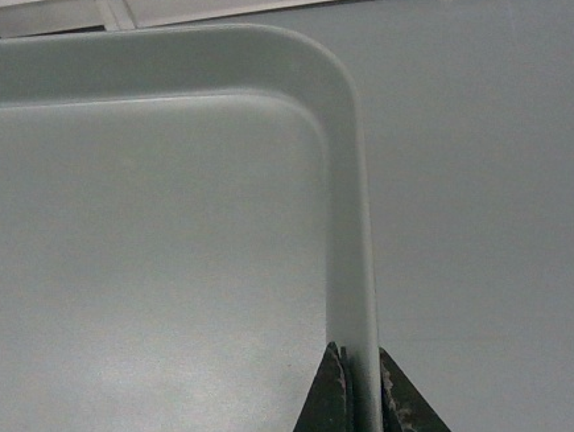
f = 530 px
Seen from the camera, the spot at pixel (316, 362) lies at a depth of 10.3 cm.
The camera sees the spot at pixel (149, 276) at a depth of 12.1 cm.
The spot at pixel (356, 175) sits 11.1 cm from the camera.
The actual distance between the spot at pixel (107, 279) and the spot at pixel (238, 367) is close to 3.9 cm.
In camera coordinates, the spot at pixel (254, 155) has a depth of 13.4 cm.
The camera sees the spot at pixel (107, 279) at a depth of 12.2 cm.
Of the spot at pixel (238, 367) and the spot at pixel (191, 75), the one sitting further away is the spot at pixel (191, 75).
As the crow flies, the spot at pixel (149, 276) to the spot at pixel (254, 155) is 3.9 cm.
